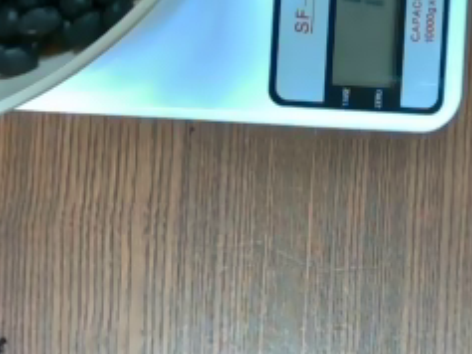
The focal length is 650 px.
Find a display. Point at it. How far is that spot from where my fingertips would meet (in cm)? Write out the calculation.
Where the fingertips would meet: at (308, 345), depth ≈ 9.5 cm
Display: at (367, 2), depth ≈ 20.2 cm
Forward = object depth − fingertip depth = 20.2 − 9.5 = 10.7 cm
Right of the fingertips ≈ 1.7 cm
Down from the fingertips ≈ -6.9 cm
Distance = √(forward² + right² + down²) = √(10.7² + 1.7² + (-6.9)²) = 12.8 cm
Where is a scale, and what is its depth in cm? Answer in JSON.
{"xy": [309, 38], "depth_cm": 20.0}
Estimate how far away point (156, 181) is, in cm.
22.0
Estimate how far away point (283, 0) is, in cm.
19.9
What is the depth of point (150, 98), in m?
0.196
